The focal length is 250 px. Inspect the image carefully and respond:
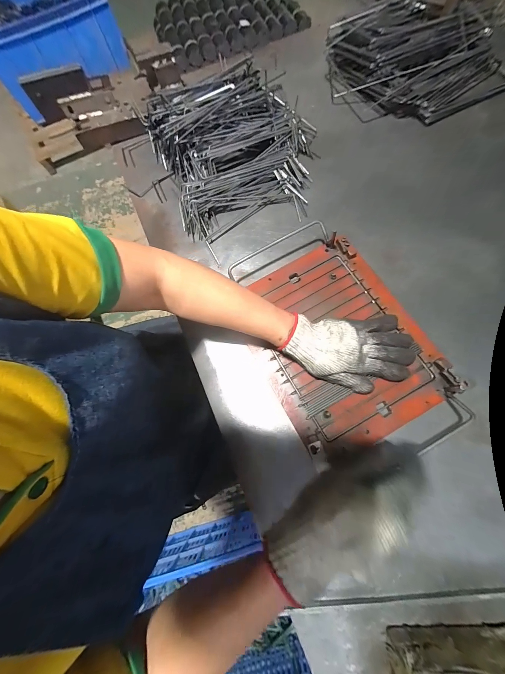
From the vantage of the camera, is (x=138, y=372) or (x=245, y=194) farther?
(x=245, y=194)

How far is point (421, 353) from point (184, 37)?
7.460 feet

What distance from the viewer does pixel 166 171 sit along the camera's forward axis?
543mm

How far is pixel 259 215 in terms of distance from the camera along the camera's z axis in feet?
1.625

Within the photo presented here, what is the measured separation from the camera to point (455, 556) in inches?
12.41

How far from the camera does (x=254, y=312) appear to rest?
32.7cm

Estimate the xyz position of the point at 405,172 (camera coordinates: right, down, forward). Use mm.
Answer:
(314, -338, 517)

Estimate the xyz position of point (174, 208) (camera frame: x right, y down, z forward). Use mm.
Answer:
(-165, -270, 529)

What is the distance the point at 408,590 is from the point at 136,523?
0.339 metres

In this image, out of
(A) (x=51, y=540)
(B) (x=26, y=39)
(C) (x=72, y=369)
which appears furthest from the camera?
(B) (x=26, y=39)

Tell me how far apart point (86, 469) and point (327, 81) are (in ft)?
2.880

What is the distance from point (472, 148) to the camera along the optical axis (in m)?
0.509

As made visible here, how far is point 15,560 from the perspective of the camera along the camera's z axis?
14.0cm

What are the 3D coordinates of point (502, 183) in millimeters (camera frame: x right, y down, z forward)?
(486, -298, 487)

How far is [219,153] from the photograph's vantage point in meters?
0.489

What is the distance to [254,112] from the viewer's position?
1.633 ft

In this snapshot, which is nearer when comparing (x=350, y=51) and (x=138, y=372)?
(x=138, y=372)

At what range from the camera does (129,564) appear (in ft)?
0.685

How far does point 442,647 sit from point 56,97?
3.479 ft

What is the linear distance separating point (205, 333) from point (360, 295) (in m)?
0.265

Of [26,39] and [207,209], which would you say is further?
[26,39]

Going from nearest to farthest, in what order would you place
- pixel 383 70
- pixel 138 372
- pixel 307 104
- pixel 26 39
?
1. pixel 138 372
2. pixel 383 70
3. pixel 307 104
4. pixel 26 39

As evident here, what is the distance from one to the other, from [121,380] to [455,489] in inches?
17.04
